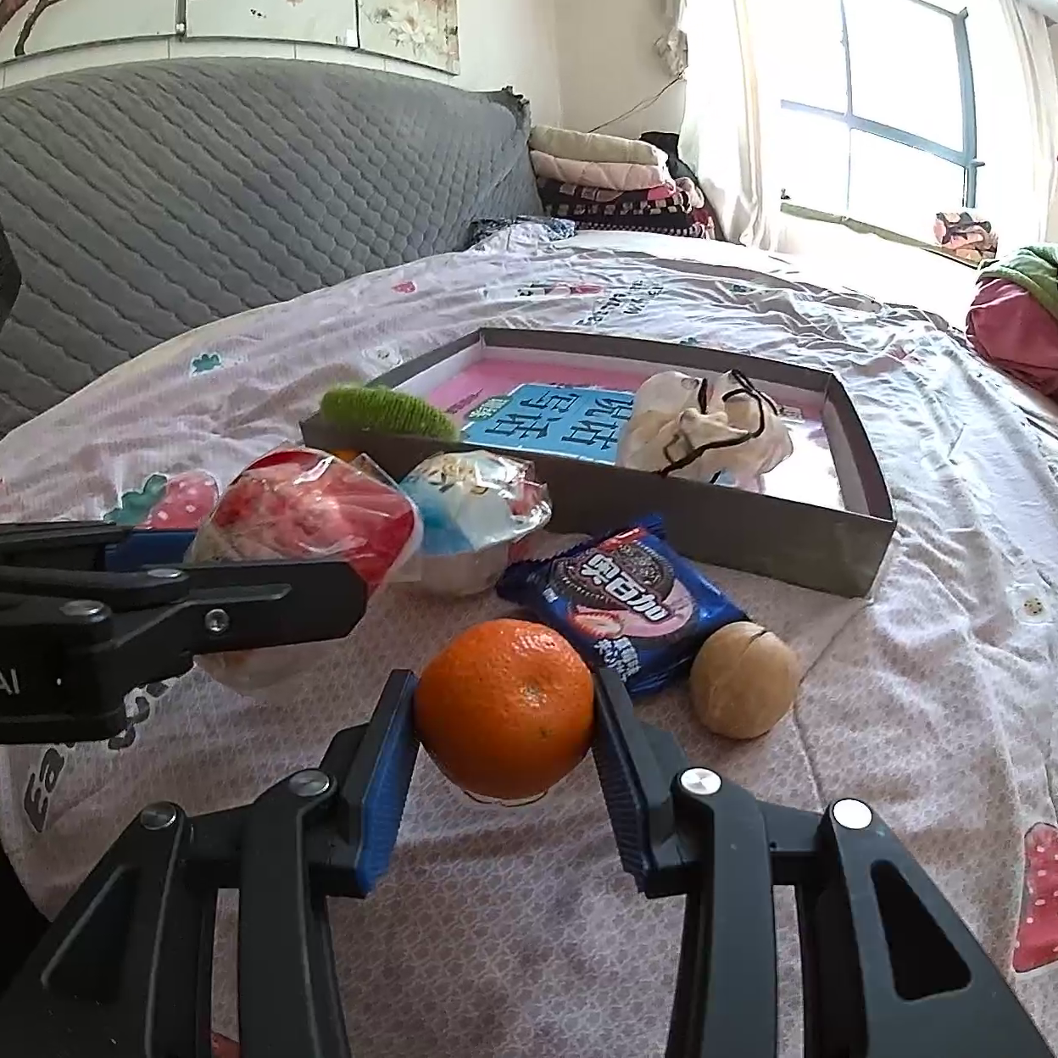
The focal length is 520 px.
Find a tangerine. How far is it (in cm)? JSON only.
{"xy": [500, 704], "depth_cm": 9.8}
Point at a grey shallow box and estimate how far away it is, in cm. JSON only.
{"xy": [815, 547], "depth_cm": 18.4}
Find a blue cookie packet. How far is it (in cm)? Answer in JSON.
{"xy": [632, 604], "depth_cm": 15.8}
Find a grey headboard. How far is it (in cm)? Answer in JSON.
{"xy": [165, 198], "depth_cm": 54.5}
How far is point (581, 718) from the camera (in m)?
0.103
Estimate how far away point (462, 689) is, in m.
0.101
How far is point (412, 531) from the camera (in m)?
0.136
